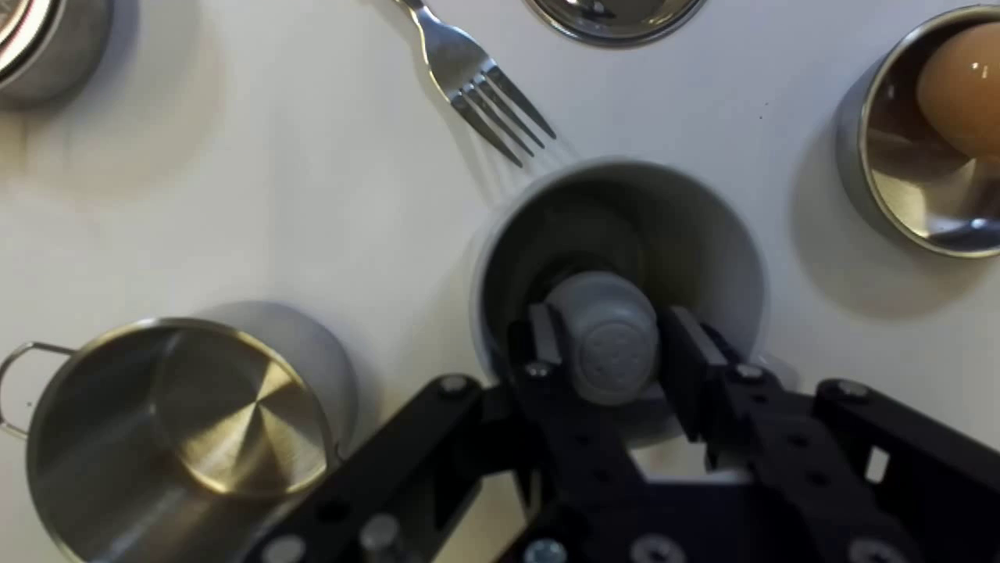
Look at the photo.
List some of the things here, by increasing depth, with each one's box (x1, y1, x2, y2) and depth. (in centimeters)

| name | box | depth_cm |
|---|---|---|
| brown egg | [917, 23, 1000, 160] | 22.0 |
| metal fork | [397, 0, 556, 167] | 23.6 |
| metal pot | [0, 303, 357, 563] | 24.2 |
| metal pot | [836, 5, 1000, 259] | 24.6 |

